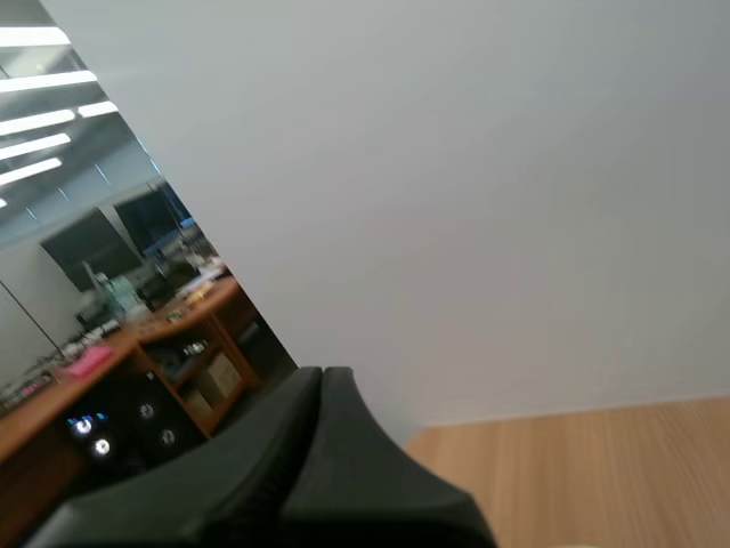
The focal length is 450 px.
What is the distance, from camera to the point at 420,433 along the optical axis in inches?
25.67

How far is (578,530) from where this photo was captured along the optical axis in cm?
43.2

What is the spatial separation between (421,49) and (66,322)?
2772 mm

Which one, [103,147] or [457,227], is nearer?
[457,227]

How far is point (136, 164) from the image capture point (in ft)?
12.387

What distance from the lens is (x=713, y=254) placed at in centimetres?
41.0

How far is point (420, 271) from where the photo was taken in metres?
0.511

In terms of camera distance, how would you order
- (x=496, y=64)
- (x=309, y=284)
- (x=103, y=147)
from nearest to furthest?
(x=496, y=64), (x=309, y=284), (x=103, y=147)

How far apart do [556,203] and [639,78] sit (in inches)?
4.80

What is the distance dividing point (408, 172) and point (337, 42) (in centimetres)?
13.7

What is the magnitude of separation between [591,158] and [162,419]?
1.907 metres

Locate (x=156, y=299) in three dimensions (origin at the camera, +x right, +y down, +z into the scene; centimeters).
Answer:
(-115.2, 14.2, 235.2)

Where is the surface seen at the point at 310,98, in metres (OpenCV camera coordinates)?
(-0.061, -0.171, 0.435)

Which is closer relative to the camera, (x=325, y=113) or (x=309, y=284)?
(x=325, y=113)

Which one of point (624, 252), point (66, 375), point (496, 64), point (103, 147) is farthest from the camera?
point (103, 147)

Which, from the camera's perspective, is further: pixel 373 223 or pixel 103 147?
pixel 103 147

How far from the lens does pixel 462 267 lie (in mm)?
494

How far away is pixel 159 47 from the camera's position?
449 millimetres

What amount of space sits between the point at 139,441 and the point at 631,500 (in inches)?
73.06

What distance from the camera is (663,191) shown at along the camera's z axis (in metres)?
0.393

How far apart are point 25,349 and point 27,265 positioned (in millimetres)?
450

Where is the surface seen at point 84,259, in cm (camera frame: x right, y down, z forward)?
(-156.6, -7.2, 239.0)

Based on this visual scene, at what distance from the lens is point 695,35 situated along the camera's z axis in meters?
0.330
